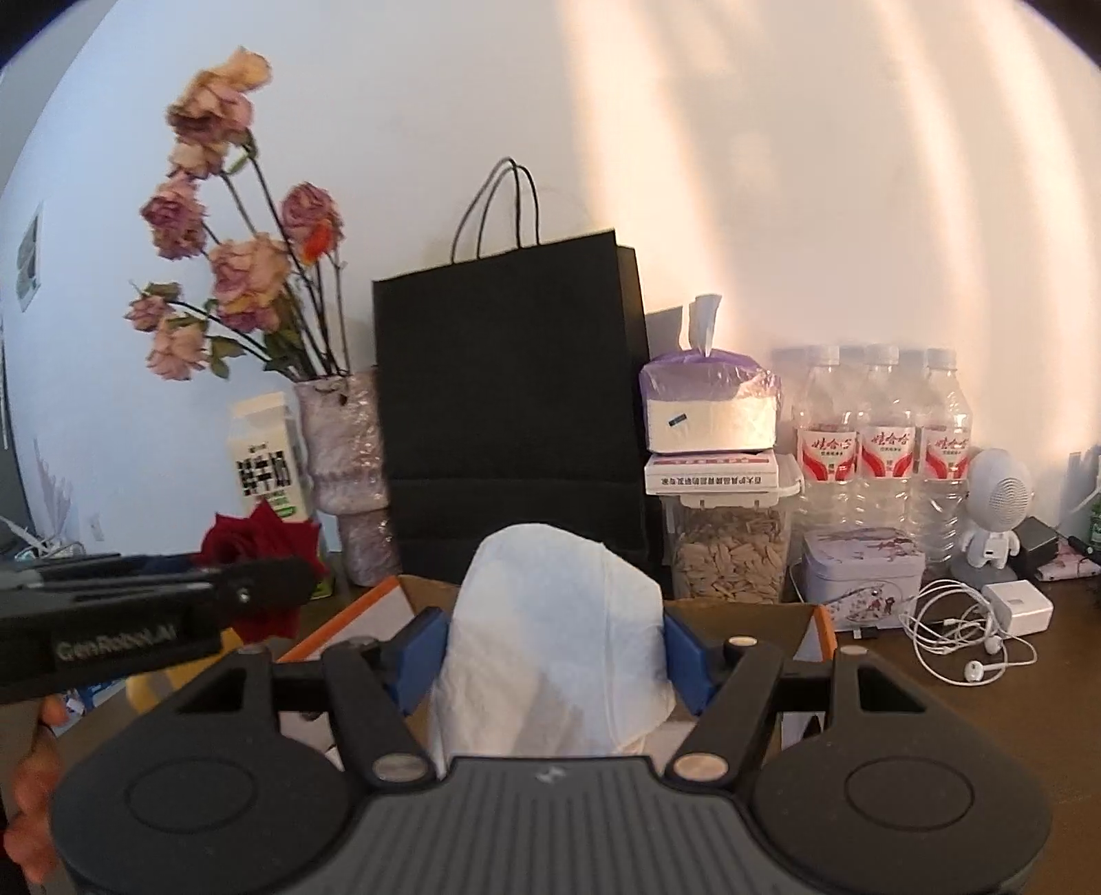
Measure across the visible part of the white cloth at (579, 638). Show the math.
Real size ≈ 5.4 cm
Edges: (447, 650), (662, 631)
Size in the image = √((662 − 447)² + (650 − 631)²) = 216 px
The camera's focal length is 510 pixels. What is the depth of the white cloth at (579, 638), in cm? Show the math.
Distance = focal length × real size ÷ size in the image = 510 × 5.4 ÷ 216 = 12.8 cm
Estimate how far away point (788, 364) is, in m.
0.437
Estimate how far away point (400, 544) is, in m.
0.523
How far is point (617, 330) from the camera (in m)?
0.374
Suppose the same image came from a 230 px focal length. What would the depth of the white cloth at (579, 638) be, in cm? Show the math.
Distance = focal length × real size ÷ size in the image = 230 × 5.4 ÷ 216 = 5.8 cm
